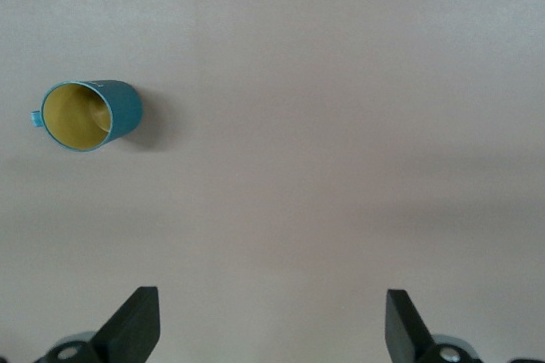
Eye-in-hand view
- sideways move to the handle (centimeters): left: 30.5
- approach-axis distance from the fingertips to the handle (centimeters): 30.9
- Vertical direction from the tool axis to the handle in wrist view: up
